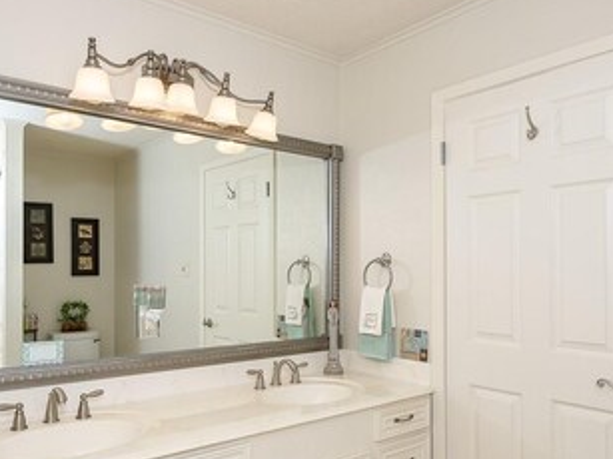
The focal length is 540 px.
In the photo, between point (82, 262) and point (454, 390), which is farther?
point (454, 390)

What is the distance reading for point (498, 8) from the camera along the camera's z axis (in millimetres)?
2354

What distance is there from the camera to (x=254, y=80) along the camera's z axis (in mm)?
2612

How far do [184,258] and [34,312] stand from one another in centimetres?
66

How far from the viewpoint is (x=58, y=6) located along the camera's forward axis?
200 centimetres

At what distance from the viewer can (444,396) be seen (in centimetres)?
242

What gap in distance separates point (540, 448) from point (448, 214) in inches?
40.3

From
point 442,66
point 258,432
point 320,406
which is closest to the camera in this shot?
point 258,432

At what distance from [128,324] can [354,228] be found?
130 centimetres

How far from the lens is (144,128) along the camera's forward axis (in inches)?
86.3

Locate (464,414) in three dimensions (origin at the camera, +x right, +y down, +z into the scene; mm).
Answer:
(684, 819, 2355)

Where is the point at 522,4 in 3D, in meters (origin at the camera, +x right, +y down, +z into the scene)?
(0.85, -0.88, 2.28)

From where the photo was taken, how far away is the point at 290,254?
2.72 m

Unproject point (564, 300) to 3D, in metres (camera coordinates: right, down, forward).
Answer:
(0.96, 0.28, 2.08)

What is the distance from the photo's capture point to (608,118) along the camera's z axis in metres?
2.00

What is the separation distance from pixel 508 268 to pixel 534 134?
1.75ft

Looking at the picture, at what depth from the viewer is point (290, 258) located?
8.90 feet

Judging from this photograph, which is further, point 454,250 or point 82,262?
point 454,250

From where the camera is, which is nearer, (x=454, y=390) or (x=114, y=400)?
(x=114, y=400)

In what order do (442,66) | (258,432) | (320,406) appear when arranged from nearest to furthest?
1. (258,432)
2. (320,406)
3. (442,66)

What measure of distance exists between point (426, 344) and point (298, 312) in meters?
0.63

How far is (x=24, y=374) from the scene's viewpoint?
5.79ft

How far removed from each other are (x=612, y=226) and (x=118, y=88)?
6.28ft
